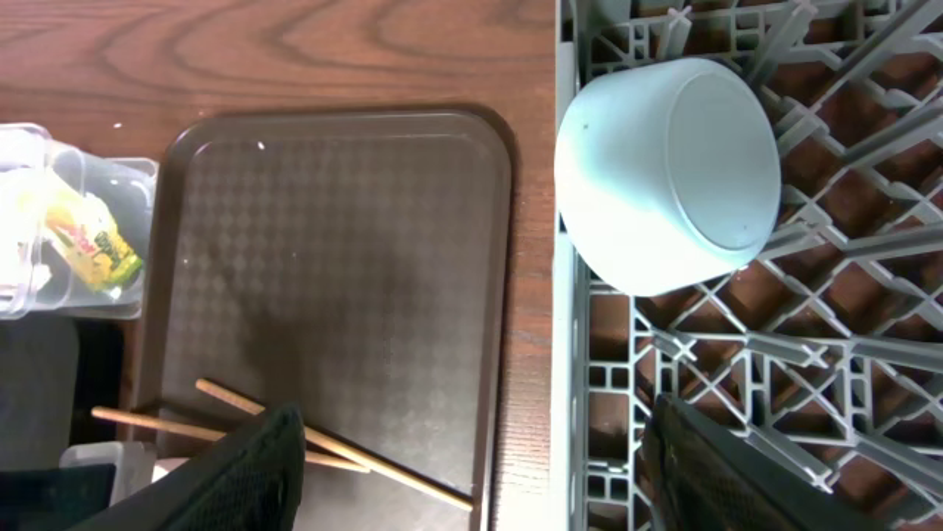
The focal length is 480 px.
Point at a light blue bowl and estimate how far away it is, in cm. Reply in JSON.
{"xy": [671, 168], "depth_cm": 19.9}
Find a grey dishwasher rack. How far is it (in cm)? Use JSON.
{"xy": [766, 385], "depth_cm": 27.2}
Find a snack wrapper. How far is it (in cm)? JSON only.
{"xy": [90, 235], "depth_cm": 41.5}
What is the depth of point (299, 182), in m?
0.38
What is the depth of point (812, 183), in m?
0.28
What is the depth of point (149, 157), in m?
0.42
